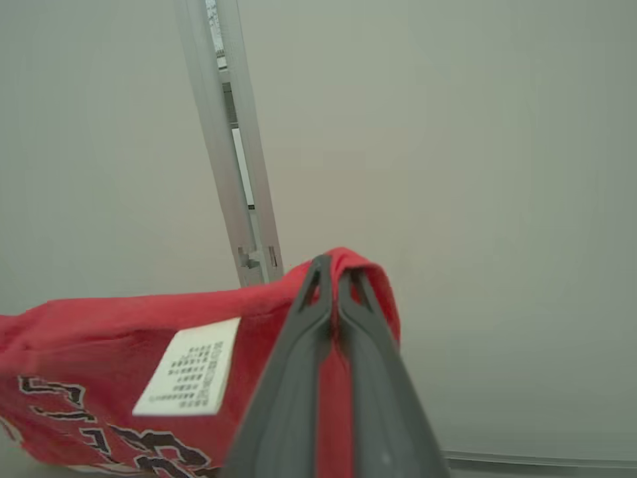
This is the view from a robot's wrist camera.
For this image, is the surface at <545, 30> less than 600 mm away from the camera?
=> Yes.
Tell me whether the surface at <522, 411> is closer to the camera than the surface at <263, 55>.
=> No.
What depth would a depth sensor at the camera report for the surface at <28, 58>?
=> As far as I can tell, the surface at <28, 58> is 487 mm from the camera.
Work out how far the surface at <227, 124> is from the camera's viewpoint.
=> The surface at <227, 124> has a depth from the camera of 460 mm.
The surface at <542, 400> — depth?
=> As far as I can tell, the surface at <542, 400> is 497 mm from the camera.
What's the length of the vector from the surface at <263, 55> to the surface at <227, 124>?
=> The segment joining the surface at <263, 55> and the surface at <227, 124> has a length of 102 mm.
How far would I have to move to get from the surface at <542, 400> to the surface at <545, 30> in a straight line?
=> Measured point to point, the surface at <542, 400> and the surface at <545, 30> are 515 mm apart.
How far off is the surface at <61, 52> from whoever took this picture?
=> Seen from the camera, the surface at <61, 52> lies at a depth of 475 mm.
